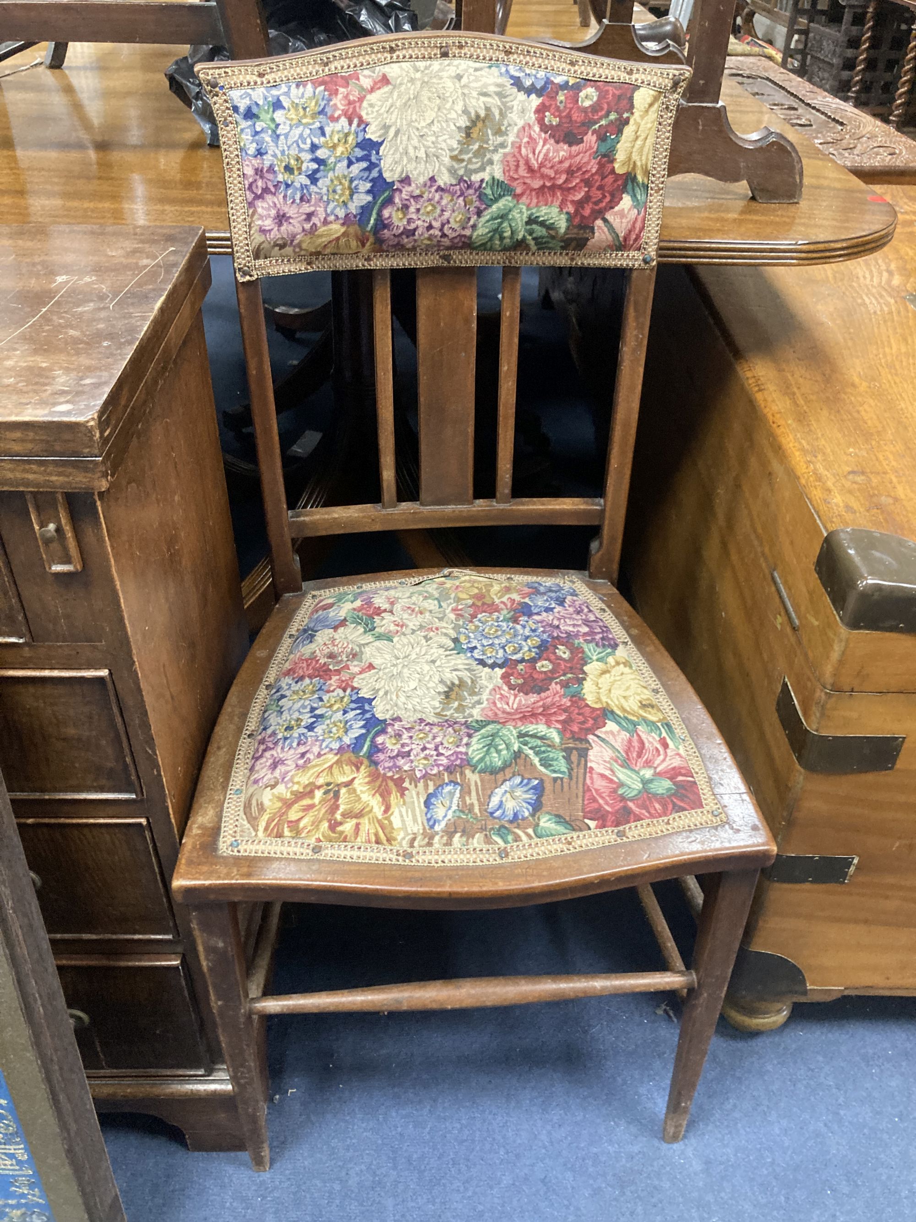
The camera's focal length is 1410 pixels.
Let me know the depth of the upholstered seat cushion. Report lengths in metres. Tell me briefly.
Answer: Looks like 1.18 m.
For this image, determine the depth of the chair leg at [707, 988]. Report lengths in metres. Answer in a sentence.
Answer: Its depth is about 1.23 m.
